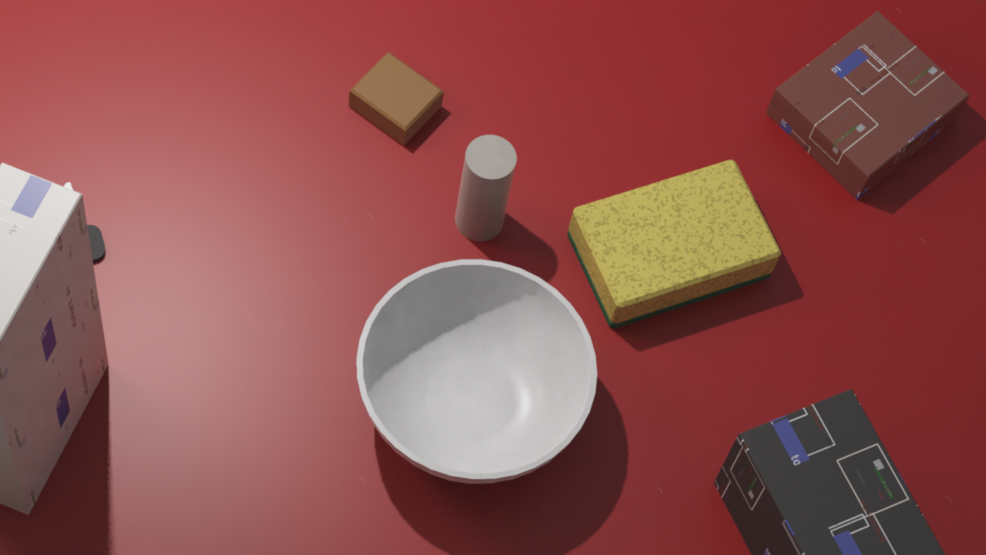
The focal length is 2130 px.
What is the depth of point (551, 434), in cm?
109.7
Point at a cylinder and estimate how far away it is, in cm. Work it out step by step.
Location: (484, 187)
Opposite edges: (461, 183), (509, 192)
Size in the image = √((509 - 461)² + (192 - 183)²) = 49 px
Real size ≈ 2.6 cm
Depth = focal length · real size / size in the image = 2130 · 2.6 / 49 = 113.0 cm
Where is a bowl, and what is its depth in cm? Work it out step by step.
Location: (476, 370)
Opposite edges: (393, 288), (558, 453)
Size in the image = √((558 - 393)² + (453 - 288)²) = 233 px
Real size ≈ 12.2 cm
Depth = focal length · real size / size in the image = 2130 · 12.2 / 233 = 111.5 cm
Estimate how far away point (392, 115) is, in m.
1.17
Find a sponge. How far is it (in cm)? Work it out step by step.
Location: (672, 244)
Opposite edges: (584, 271), (761, 213)
Size in the image = √((761 - 584)² + (271 - 213)²) = 186 px
Real size ≈ 10.1 cm
Depth = focal length · real size / size in the image = 2130 · 10.1 / 186 = 115.7 cm
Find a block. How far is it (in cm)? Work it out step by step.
Location: (396, 98)
Opposite edges: (364, 75), (427, 121)
Size in the image = √((427 - 364)² + (121 - 75)²) = 78 px
Real size ≈ 4.3 cm
Depth = focal length · real size / size in the image = 2130 · 4.3 / 78 = 117.4 cm
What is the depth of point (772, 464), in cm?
104.7
